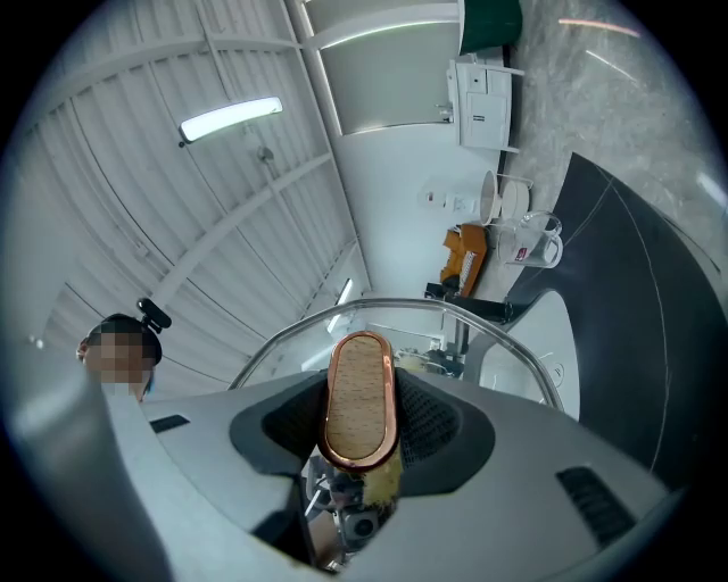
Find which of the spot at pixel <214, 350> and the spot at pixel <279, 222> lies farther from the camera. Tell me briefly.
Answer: I think the spot at pixel <279, 222>.
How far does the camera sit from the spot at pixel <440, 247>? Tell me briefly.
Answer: About 3.3m.
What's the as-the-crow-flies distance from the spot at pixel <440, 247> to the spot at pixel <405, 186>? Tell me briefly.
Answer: Roughly 1.4m in a straight line.
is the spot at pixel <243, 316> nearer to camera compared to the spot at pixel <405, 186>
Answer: Yes
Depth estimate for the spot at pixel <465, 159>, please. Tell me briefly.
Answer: Roughly 2.0m from the viewpoint.
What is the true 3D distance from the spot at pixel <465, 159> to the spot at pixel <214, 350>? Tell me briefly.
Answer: 4.0m
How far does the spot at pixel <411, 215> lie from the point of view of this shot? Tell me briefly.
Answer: The spot at pixel <411, 215> sits about 3.0m away.
